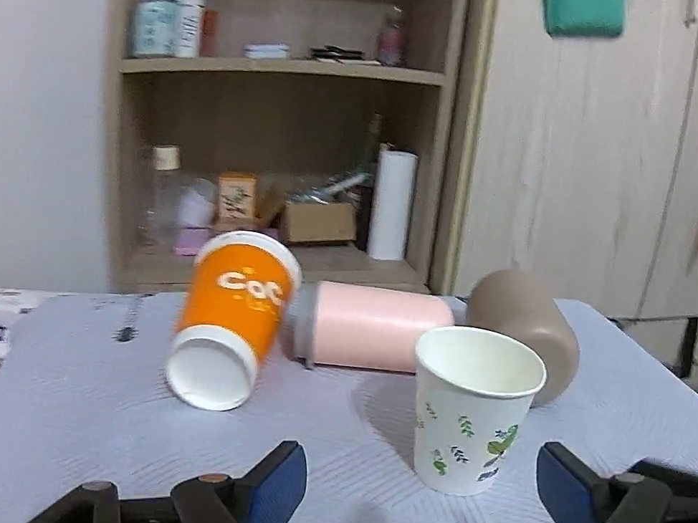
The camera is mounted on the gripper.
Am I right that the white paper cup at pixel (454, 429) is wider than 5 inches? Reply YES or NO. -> NO
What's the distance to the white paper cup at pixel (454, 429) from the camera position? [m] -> 0.273 metres
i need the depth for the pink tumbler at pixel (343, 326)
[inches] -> 14.9 inches
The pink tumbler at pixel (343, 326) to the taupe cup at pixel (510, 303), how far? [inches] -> 4.8 inches
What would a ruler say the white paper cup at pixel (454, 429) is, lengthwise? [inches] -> 3.7 inches
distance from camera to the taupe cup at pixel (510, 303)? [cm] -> 39.1 centimetres
